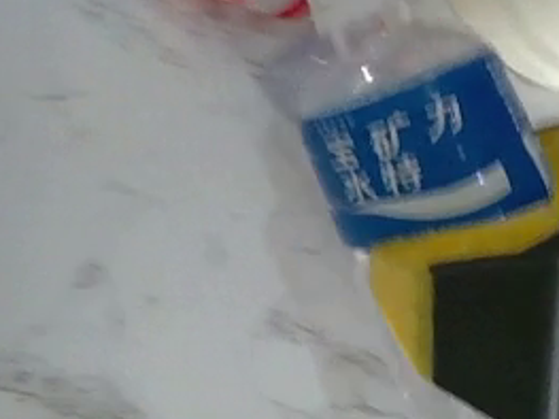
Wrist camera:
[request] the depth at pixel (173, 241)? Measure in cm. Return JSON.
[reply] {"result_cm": 34}
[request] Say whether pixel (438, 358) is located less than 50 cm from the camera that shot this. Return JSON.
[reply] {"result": true}
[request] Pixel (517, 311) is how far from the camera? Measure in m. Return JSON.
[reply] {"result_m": 0.20}
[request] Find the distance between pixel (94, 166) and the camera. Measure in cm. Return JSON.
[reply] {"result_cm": 33}
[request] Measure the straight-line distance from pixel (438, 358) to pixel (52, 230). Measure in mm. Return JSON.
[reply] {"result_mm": 161}
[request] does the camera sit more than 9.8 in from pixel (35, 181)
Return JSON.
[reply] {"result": true}
